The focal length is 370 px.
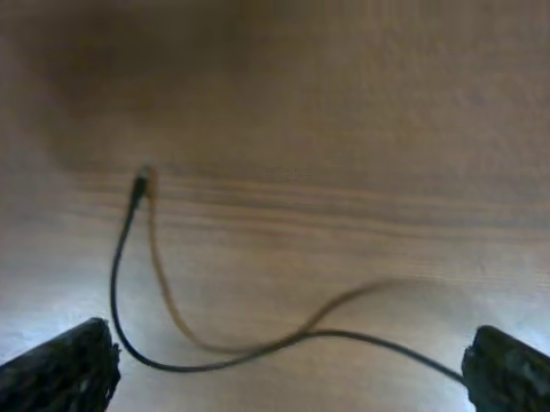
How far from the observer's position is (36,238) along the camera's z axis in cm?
33.3

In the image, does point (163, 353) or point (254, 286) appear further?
point (163, 353)

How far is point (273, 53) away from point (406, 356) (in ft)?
0.765

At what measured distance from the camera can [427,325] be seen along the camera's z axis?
0.249 metres

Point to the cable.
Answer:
[157, 365]

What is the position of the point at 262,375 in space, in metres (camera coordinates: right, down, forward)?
(-0.009, 0.131, 0.286)

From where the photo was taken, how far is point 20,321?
0.346m

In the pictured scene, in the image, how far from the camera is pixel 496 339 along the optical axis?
0.082 m

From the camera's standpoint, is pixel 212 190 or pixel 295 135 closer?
pixel 295 135

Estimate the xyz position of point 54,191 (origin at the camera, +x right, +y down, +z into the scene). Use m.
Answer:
(-0.186, -0.012, 0.323)

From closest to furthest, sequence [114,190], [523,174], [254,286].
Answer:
[523,174] → [254,286] → [114,190]

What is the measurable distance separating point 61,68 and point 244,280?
9.04 inches

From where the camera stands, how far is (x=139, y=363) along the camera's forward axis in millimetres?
315

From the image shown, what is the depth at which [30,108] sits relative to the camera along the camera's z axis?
0.323 m

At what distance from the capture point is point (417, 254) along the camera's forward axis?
0.810ft

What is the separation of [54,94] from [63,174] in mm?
67

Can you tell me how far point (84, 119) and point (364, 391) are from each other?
30.4cm

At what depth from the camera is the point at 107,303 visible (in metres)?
0.318
